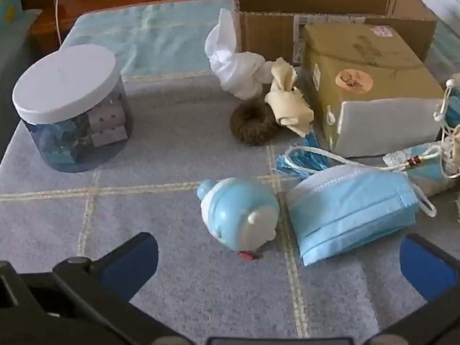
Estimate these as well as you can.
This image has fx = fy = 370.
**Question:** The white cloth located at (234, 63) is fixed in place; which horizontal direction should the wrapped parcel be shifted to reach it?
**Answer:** left

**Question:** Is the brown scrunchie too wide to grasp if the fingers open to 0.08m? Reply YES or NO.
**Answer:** NO

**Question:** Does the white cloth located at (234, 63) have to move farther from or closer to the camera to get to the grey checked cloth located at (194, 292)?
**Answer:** closer

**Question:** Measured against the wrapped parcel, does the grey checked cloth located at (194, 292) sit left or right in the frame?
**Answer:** left

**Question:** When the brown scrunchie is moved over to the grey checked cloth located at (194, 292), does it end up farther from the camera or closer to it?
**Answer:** closer

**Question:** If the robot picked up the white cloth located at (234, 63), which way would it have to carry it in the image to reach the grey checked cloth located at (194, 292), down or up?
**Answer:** down

